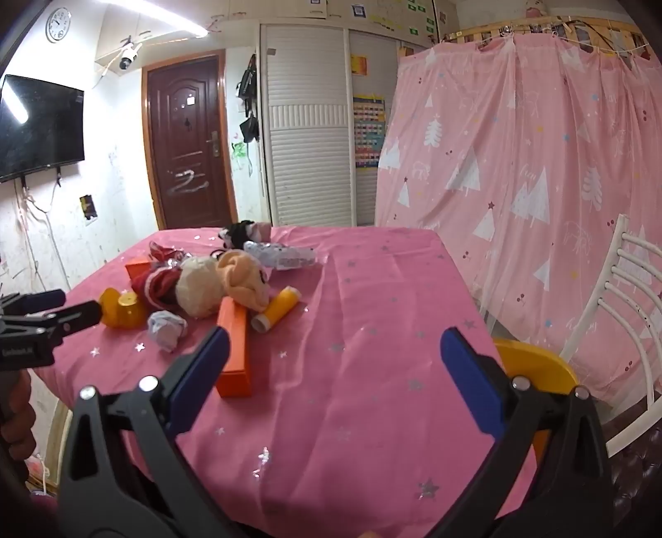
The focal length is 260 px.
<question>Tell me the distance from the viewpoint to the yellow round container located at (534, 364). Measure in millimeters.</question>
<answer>276 mm</answer>
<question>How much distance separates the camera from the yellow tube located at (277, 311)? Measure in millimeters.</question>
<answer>211 mm</answer>
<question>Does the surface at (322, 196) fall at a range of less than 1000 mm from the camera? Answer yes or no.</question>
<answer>no</answer>
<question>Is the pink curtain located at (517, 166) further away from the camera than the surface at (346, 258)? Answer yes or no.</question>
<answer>yes</answer>
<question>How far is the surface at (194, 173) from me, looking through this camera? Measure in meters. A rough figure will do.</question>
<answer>2.20 m</answer>
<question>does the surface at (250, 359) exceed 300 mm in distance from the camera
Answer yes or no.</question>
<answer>no</answer>
